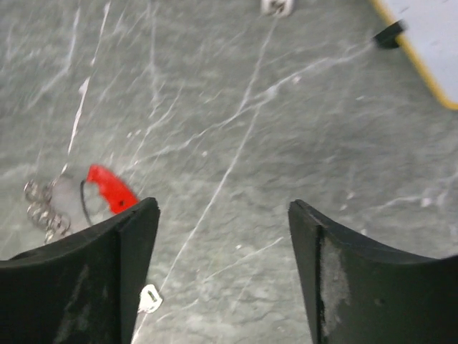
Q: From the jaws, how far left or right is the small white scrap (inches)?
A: left by 3.3
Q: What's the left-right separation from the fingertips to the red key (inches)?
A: left by 5.3
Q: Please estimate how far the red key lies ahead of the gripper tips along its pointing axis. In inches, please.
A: 3.9
